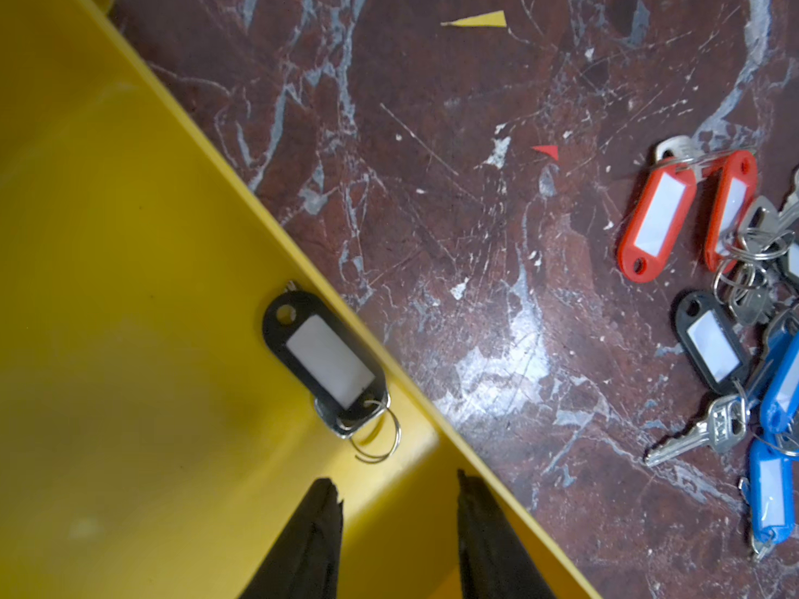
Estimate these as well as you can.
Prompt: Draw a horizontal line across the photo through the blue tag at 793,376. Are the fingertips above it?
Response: no

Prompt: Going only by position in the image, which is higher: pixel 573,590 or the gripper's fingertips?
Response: the gripper's fingertips

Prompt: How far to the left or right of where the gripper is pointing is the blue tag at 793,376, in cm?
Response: right 17.7 centimeters

